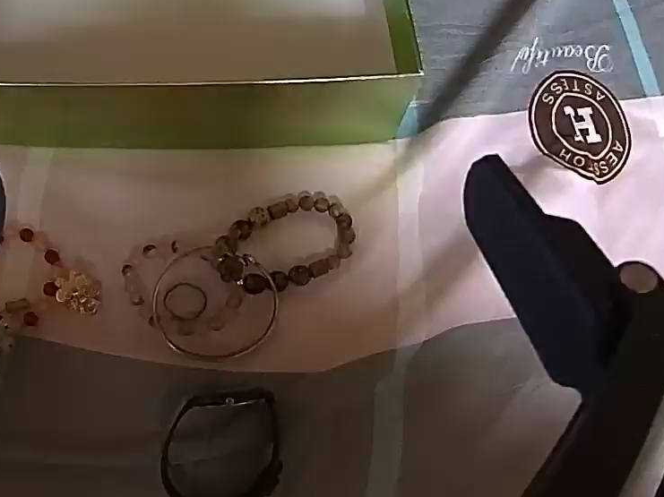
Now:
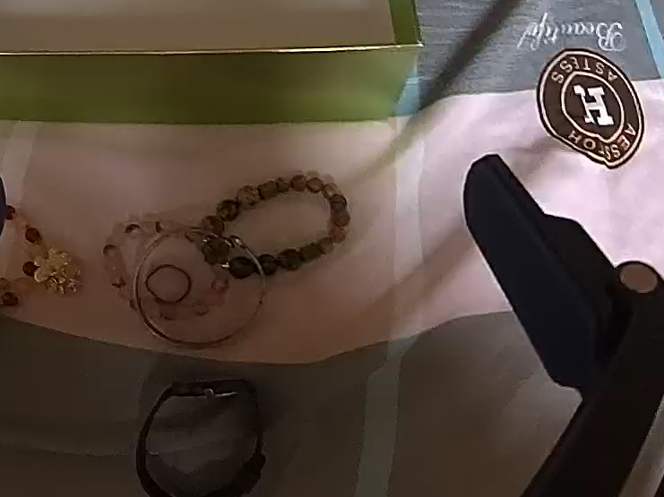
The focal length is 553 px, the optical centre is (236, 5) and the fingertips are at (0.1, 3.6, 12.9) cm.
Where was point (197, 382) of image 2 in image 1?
[217, 393]
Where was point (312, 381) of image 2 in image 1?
[325, 389]
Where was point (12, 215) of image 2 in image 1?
[31, 238]
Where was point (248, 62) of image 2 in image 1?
[256, 90]
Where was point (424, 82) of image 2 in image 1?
[422, 106]
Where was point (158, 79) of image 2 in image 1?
[170, 106]
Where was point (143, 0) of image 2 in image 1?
[150, 29]
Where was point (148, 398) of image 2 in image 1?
[169, 410]
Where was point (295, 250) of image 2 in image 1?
[304, 266]
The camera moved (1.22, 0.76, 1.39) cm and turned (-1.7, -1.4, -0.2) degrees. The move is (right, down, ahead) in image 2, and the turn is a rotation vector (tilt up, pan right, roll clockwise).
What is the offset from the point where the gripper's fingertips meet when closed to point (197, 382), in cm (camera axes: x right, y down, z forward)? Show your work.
Same point in image 1: (217, 393)
Lens distortion: too large to triangulate
Estimated depth ≈ 18.6 cm
Right of the camera ≈ -1.6 cm
Down from the camera ≈ 15.4 cm
Offset = (right, down, depth) - fingertips = (-1.6, 15.4, 18.6) - (0.1, 3.6, 12.9) = (-1.7, 11.8, 5.7) cm
Between the fingers? no
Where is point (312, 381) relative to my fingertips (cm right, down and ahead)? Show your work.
Same point in image 1: (325, 389)
Lens distortion: too large to triangulate
Estimated depth ≈ 20.5 cm
Right of the camera ≈ 3.4 cm
Down from the camera ≈ 16.9 cm
Offset = (right, down, depth) - fingertips = (3.4, 16.9, 20.5) - (0.1, 3.6, 12.9) = (3.3, 13.3, 7.6) cm
Between the fingers? no
